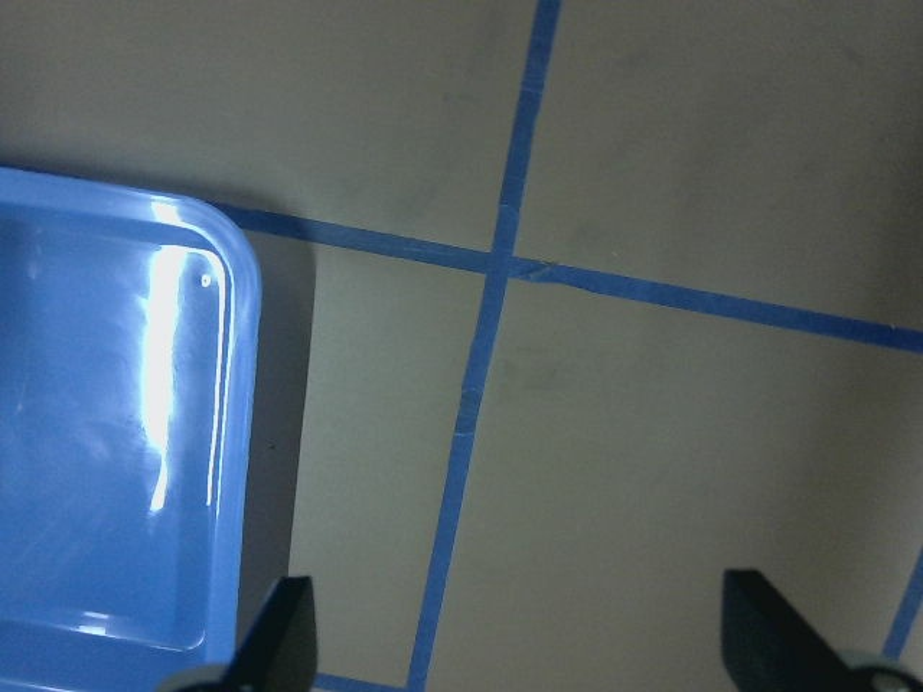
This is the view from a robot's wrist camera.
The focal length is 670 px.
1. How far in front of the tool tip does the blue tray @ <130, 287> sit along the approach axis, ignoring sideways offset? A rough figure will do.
Approximately 16 cm
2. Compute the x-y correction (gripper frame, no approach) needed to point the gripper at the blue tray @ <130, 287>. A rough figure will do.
Left 17 cm; up 7 cm
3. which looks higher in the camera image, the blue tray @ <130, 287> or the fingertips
The blue tray @ <130, 287>
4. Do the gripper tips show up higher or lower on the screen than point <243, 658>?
Higher
